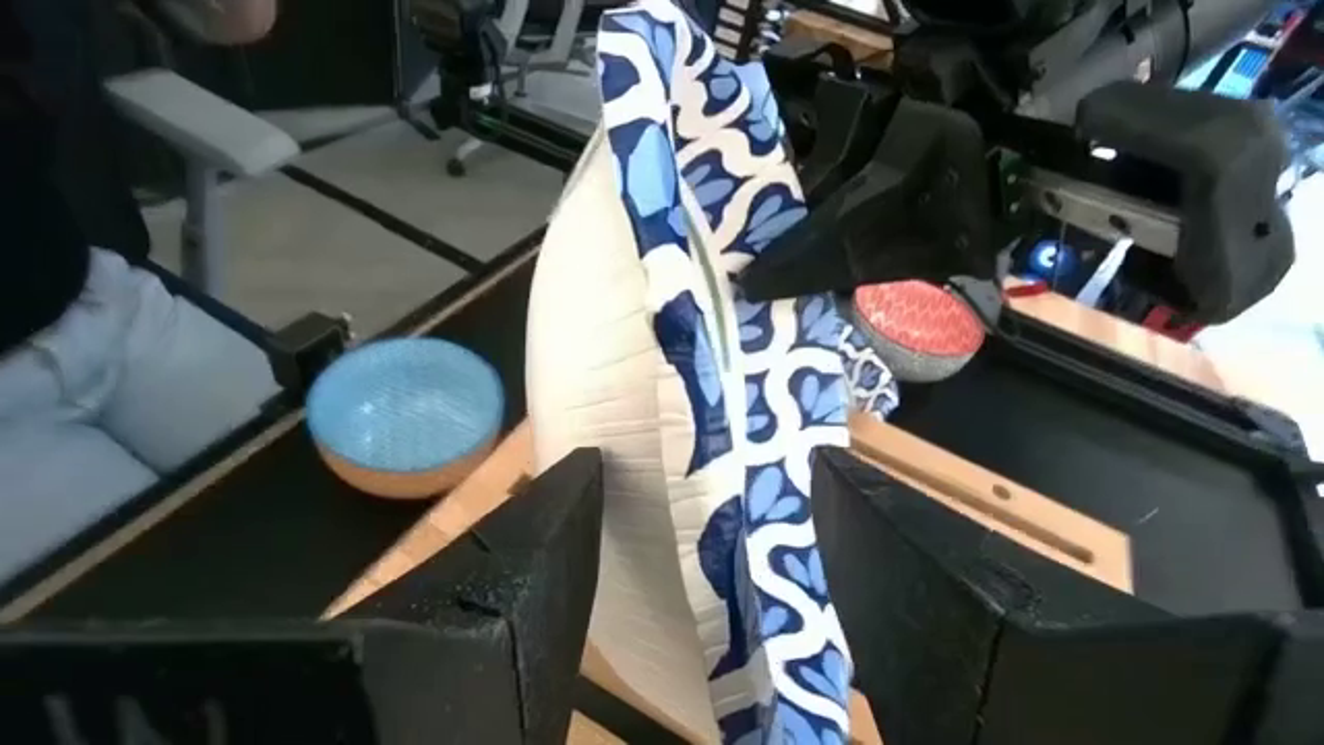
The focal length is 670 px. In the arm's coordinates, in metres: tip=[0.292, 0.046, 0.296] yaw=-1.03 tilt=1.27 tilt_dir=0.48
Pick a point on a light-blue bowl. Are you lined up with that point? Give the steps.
Light-blue bowl: pixel (406, 400)
Where the gripper would land if it went straight down: (719, 500)
Offset right in the image ≈ -0.143 m
Offset up in the image ≈ 0.276 m
Image right, in the arm's axes = (cos(yaw), sin(yaw)) = (cos(-1.03), sin(-1.03)) = (0.515, -0.857)
Image up, in the arm's axes = (-sin(yaw), cos(yaw)) = (0.857, 0.515)
Move = offset right × image right + offset up × image up = -0.143 × (0.515, -0.857) + 0.276 × (0.857, 0.515) = (0.163, 0.265) m
Target = tip + move = (0.292, 0.046) + (0.163, 0.265) = (0.455, 0.311) m
Length of the move = √(0.163² + 0.265²) = 0.311 m
Lined up (within 0.02 m)? 0.311 ≥ 0.02, so no
